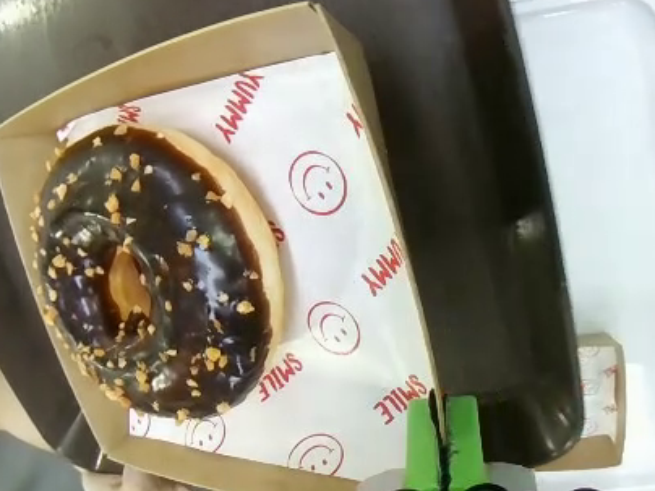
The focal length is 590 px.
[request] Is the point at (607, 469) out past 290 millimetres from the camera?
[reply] Yes
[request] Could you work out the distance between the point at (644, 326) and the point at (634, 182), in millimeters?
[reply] 126
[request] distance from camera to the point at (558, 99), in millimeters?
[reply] 363
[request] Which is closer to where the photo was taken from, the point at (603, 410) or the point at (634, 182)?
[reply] point at (634, 182)
